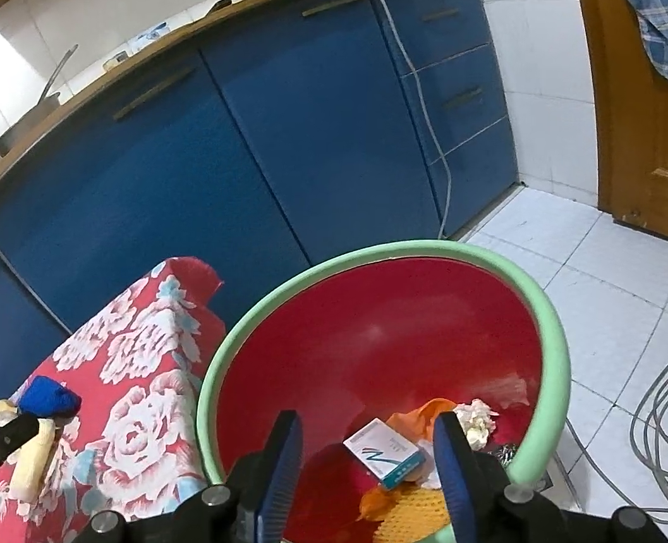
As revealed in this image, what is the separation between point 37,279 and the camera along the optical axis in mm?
524

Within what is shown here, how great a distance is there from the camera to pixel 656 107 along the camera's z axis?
23.47 inches

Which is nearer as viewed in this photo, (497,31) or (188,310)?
(188,310)

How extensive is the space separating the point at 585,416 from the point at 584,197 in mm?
731

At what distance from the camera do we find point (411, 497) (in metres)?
0.352

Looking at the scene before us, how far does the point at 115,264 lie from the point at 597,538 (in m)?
0.708

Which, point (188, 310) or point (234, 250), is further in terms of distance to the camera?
point (234, 250)

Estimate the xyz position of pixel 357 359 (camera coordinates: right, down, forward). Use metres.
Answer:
(0.023, 0.086, 0.373)

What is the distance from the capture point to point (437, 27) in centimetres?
79.8

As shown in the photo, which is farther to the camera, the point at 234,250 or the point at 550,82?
the point at 550,82

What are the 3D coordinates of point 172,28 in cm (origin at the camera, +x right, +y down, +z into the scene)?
(-47.9, -71.9, 90.2)

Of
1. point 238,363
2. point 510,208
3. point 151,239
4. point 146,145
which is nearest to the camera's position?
point 238,363

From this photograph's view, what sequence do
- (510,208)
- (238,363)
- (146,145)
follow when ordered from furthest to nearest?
(510,208) → (146,145) → (238,363)

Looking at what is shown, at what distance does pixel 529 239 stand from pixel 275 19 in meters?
0.857

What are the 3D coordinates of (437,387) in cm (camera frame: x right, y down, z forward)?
(11.3, 12.6, 40.2)

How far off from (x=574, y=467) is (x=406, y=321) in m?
0.500

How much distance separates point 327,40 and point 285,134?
21.6cm

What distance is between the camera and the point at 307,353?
34.8 centimetres

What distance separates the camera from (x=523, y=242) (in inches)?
39.35

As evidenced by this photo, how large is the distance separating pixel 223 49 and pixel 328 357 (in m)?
0.554

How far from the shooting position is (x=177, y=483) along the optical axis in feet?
0.643

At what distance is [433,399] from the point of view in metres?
0.417

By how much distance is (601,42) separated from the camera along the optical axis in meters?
0.613
